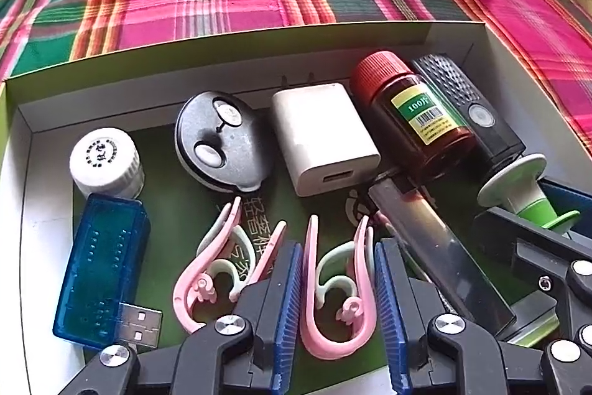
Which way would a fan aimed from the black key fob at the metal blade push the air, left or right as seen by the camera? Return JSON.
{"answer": "right"}
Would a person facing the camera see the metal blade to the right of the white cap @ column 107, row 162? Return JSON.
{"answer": "no"}
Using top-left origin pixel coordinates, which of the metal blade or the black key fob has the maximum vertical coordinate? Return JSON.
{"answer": "the metal blade"}
